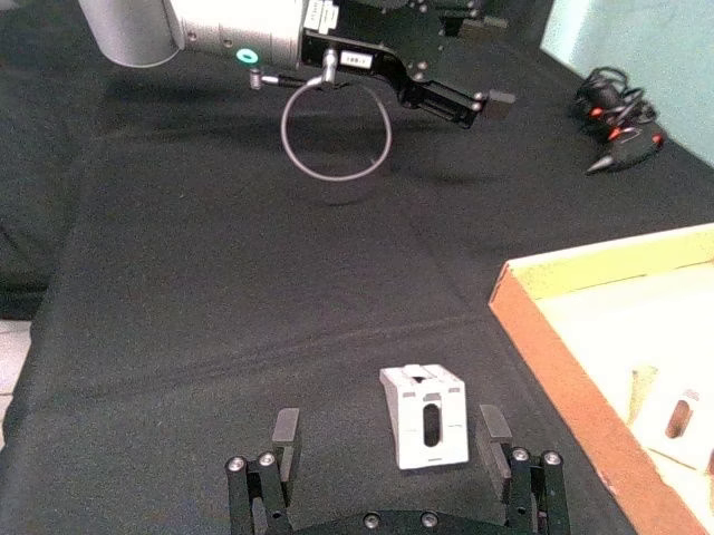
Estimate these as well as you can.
Question: What distance separates the angle iron near (424, 416) from the camera?
Answer: 8.6 in.

Question: How far apart, point to point, are the angle iron near (424, 416) and point (209, 285)?
Answer: 6.2 in.

Question: Work out whether point (457, 479) or point (291, 44) is the more distant one.
Answer: Point (291, 44).

Question: What is the direct line distance between point (275, 357) and point (457, 479)?
Answer: 4.6 in.

Question: How far is point (468, 483) located from point (291, 44)?
Answer: 11.0 in.

Question: Point (209, 285) closer than 20 in to the lens?
Answer: Yes.

Question: What is the distance between the camera and point (176, 398)?
Answer: 9.0 in.

Question: How far does point (275, 357) lie from the point of view of this shot?
Answer: 9.9 in.

